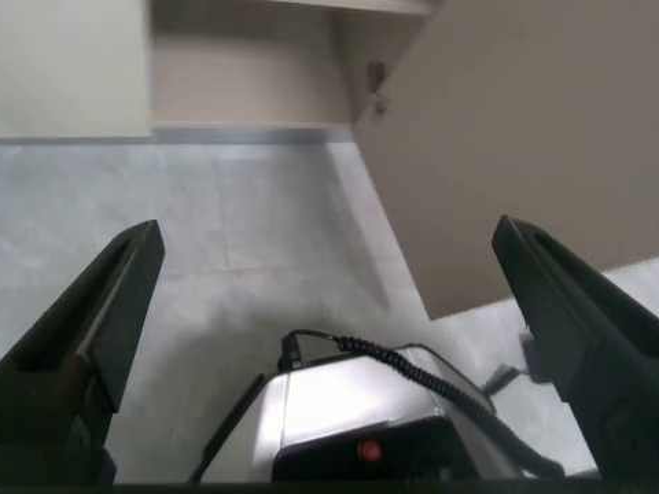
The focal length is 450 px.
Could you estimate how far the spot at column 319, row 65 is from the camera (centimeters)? It's about 90.3 cm away.
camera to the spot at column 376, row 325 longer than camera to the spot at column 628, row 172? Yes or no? yes
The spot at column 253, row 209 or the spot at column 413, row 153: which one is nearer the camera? The spot at column 413, row 153 is closer to the camera.
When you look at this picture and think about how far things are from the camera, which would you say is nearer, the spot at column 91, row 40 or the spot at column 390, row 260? The spot at column 91, row 40 is in front.
